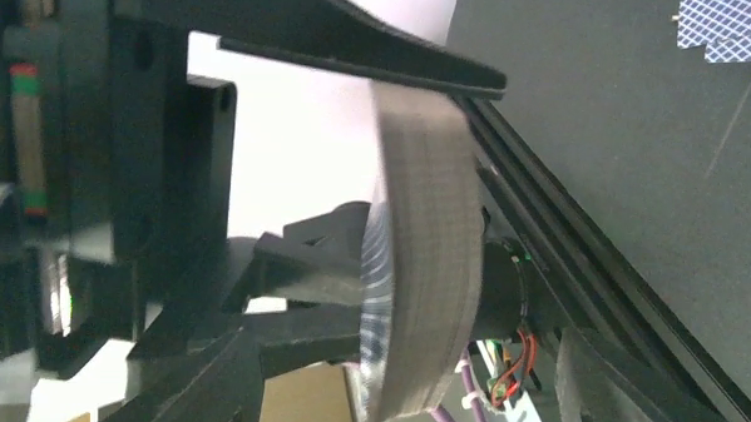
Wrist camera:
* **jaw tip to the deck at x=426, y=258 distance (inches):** 1.0
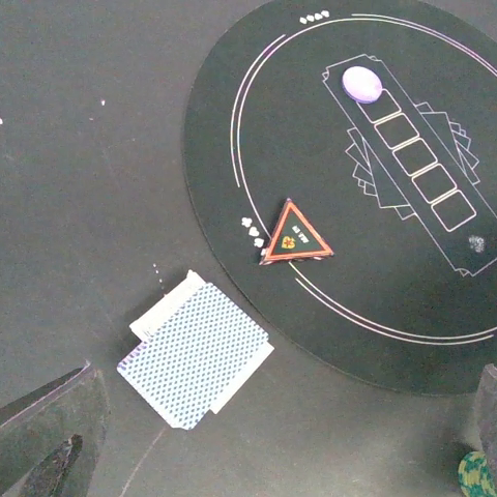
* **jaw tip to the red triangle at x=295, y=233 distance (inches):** 10.8
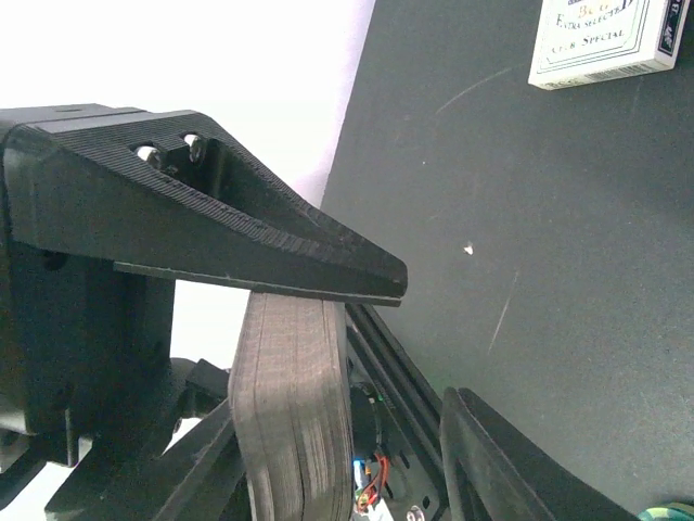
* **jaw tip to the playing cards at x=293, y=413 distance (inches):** 1.1
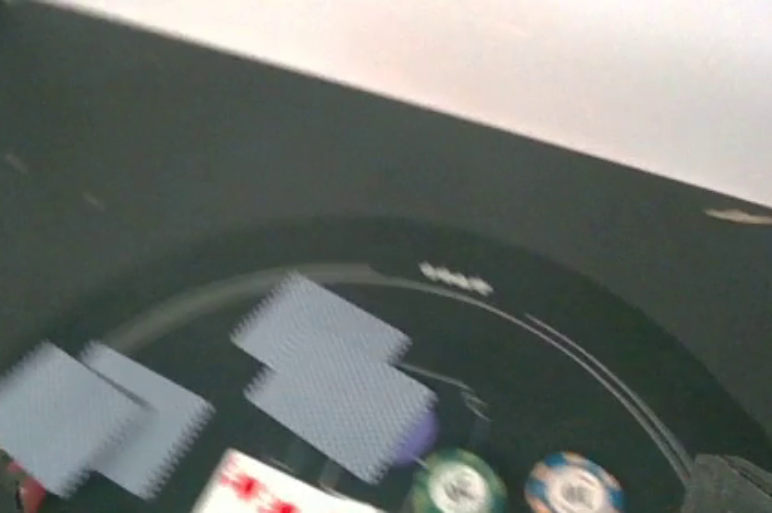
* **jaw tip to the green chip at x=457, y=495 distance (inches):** 10.4
